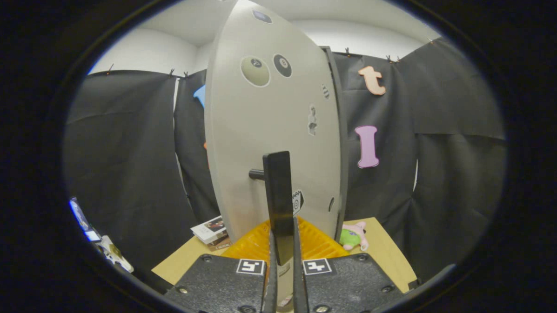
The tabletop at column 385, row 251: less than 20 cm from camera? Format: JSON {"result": false}
